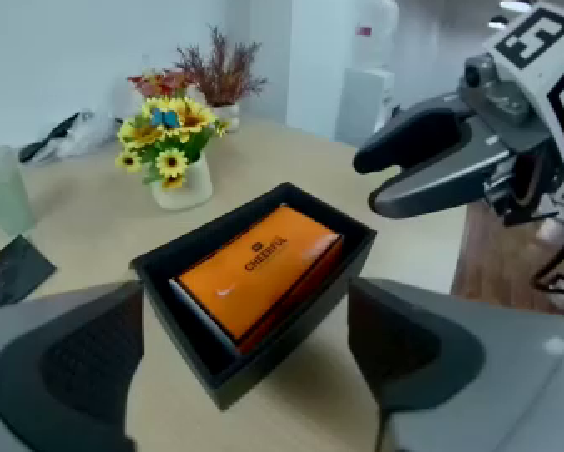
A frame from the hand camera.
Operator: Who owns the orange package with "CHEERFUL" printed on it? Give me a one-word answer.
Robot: Unknown
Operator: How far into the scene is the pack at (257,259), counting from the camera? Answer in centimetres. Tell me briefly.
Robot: Somewhere near 23.6 cm.
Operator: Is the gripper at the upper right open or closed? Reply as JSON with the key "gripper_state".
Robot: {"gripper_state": "open"}
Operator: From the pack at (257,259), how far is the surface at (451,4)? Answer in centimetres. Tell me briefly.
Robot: Around 596.2 cm.
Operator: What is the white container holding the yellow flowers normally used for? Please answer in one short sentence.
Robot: It is normally used to hold and display flowers.
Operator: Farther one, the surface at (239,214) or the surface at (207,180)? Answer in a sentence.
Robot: The surface at (207,180) is the farther one.
